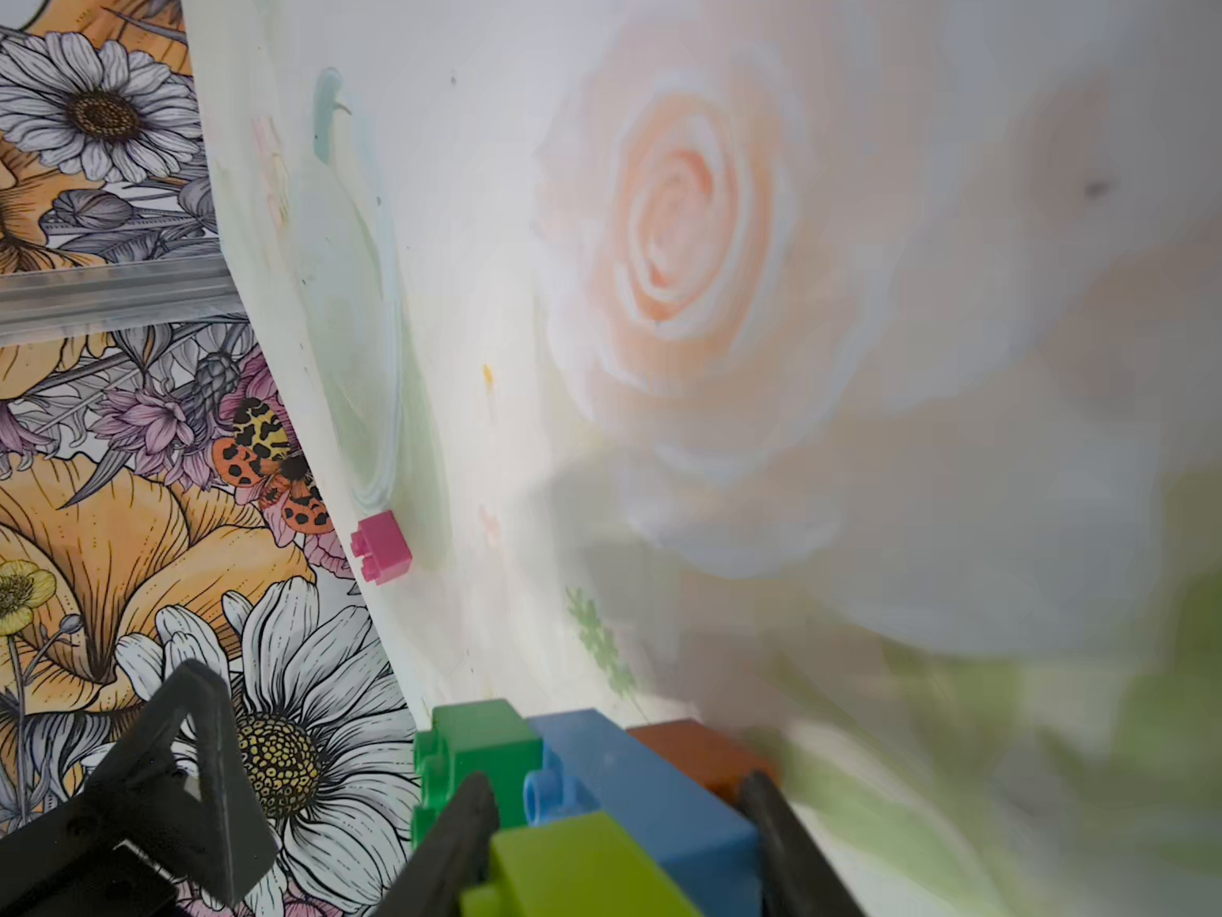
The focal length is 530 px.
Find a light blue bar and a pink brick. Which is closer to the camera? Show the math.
Light blue bar: at (651, 789), depth ≈ 8.9 cm
Pink brick: at (378, 546), depth ≈ 31.0 cm
Compare the depths: 8.9 < 31.0
Closer to the camera: light blue bar
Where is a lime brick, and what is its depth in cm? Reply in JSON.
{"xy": [574, 880], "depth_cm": 6.4}
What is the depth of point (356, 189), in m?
0.201
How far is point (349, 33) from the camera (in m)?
0.165
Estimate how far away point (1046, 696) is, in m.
0.070
